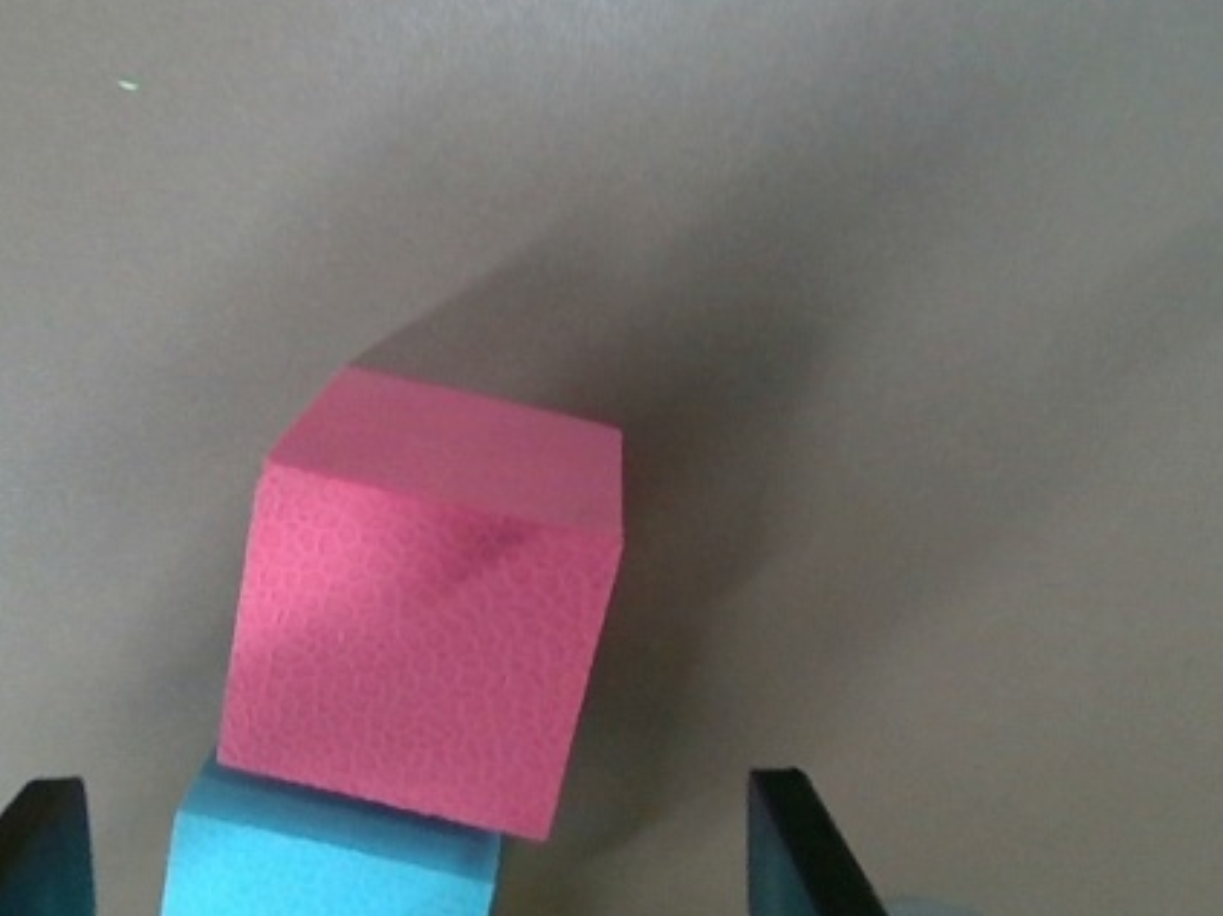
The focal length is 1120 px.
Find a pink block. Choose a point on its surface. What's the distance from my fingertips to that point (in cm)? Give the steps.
Where the fingertips would meet: pixel (421, 787), depth: about 16.4 cm
Pink block: pixel (435, 547), depth: about 18.1 cm
Forward = object depth - fingertip depth = 18.1 - 16.4 = 1.7 cm
Right of the fingertips: about 0.1 cm
Down from the fingertips: about -3.3 cm
Distance = sqrt(forward^2 + right^2 + down^2) = sqrt(1.7^2 + 0.1^2 + (-3.3)^2) = 3.7 cm
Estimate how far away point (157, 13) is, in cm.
21.8
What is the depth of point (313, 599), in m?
0.185
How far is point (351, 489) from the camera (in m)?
0.180
